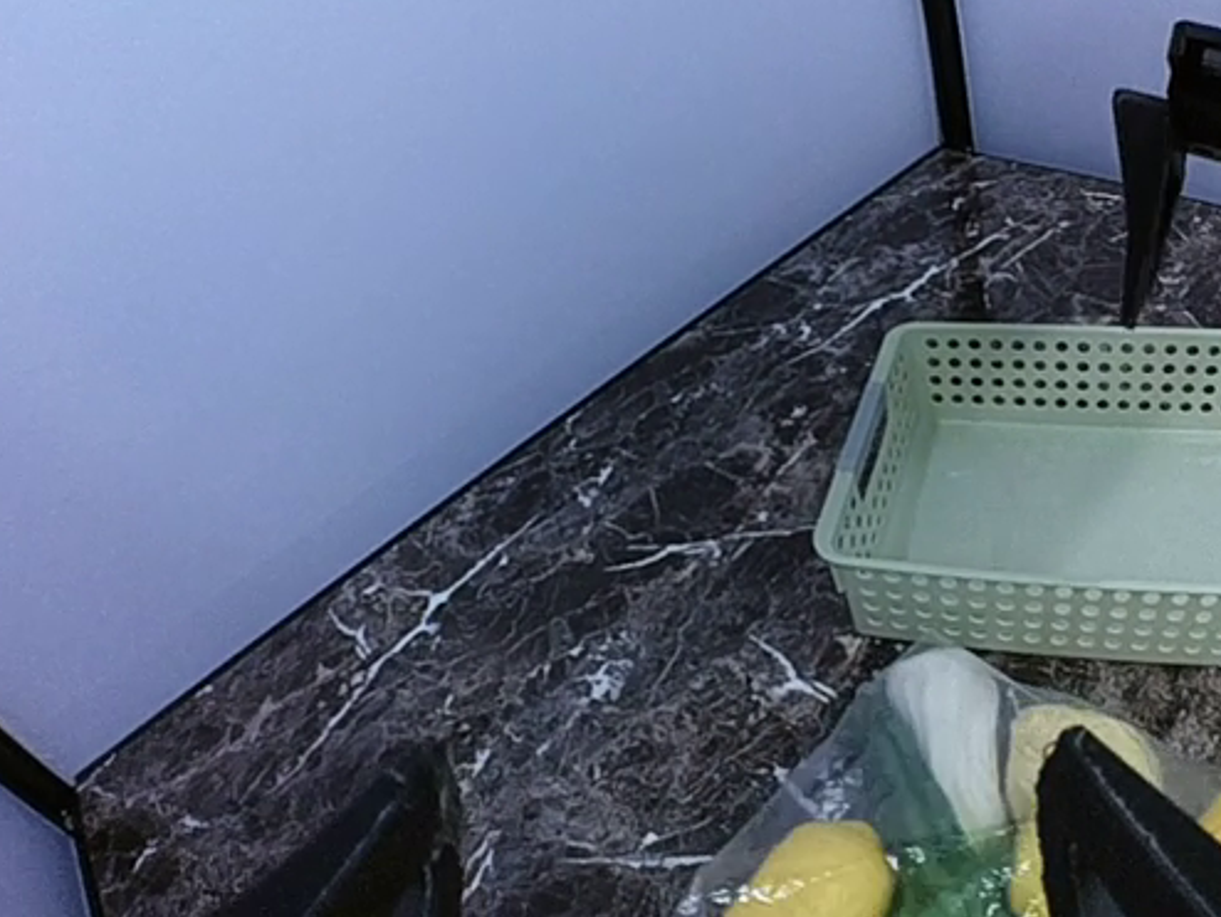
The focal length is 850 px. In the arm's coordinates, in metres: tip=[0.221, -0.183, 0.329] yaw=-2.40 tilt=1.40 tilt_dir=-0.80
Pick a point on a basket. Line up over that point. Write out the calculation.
Basket: pixel (1076, 611)
Spot straight below the gripper: below the picture
Offset right in the picture ≈ 0.113 m
Offset up in the picture ≈ 0.199 m
Picture right, in the arm's axes = (cos(yaw), sin(yaw)) = (cos(-2.40), sin(-2.40)) = (-0.737, -0.675)
Picture up, in the arm's axes = (-sin(yaw), cos(yaw)) = (0.675, -0.737)
Move = offset right × picture right + offset up × picture up = 0.113 × (-0.737, -0.675) + 0.199 × (0.675, -0.737) = (0.051, -0.223) m
Target = tip + move = (0.221, -0.183) + (0.051, -0.223) = (0.272, -0.406) m
Distance to move = √(0.051² + (-0.223)²) = 0.229 m
Lined up to begin with (within 0.02 m)? 0.229 ≥ 0.02, so no
